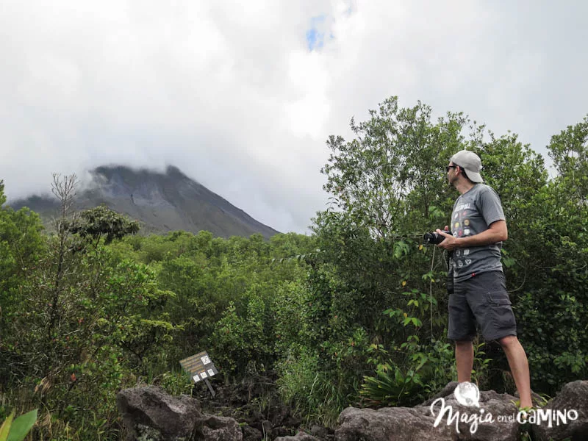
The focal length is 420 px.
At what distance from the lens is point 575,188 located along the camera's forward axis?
5.70 meters

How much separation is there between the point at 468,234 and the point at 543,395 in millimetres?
2137

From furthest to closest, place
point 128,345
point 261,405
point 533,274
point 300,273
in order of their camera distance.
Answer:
point 300,273
point 128,345
point 261,405
point 533,274

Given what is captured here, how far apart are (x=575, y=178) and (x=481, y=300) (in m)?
4.99

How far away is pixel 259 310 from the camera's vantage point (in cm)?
860

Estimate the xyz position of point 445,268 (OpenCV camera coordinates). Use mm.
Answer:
(1628, 516, 4539)

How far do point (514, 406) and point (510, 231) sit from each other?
2140 millimetres

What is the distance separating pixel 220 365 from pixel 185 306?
133cm

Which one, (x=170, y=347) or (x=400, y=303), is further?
(x=170, y=347)

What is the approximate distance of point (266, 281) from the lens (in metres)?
11.8

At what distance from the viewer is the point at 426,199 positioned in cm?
516

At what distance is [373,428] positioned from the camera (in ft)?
8.43

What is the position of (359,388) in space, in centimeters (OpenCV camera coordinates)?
(72, 185, 466)

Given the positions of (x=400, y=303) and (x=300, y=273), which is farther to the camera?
(x=300, y=273)

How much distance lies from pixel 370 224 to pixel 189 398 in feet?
8.65

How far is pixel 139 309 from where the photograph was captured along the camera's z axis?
253 inches

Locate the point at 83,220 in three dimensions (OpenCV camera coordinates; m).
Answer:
(-2.13, 0.00, 4.29)

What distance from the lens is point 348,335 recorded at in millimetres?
4793

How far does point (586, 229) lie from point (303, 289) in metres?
3.72

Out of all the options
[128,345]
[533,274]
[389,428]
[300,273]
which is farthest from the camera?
[300,273]

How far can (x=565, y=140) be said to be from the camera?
9875mm

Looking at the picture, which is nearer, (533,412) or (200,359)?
(533,412)

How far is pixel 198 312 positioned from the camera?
8328 mm
